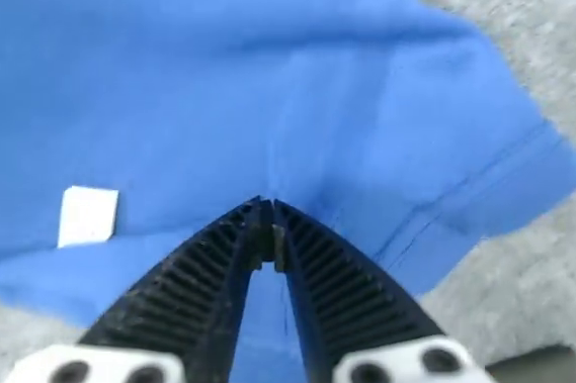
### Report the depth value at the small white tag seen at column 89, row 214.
15.5 centimetres

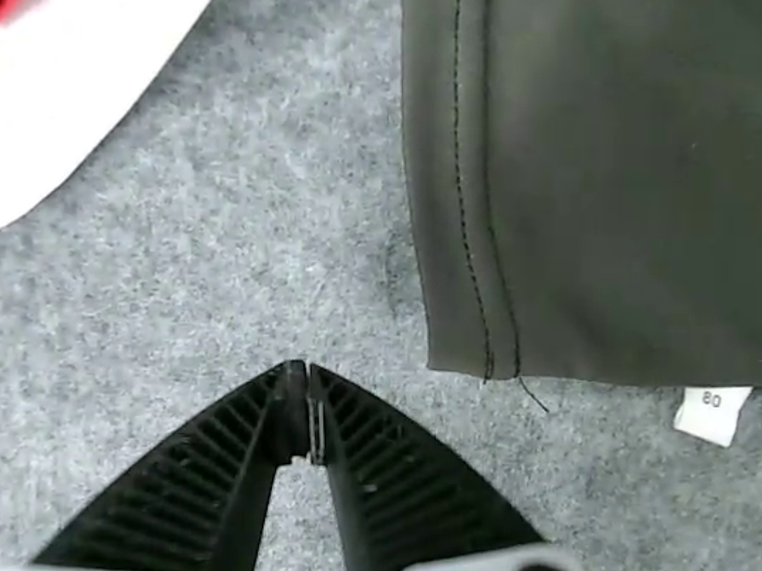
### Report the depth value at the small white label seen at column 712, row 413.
16.4 centimetres

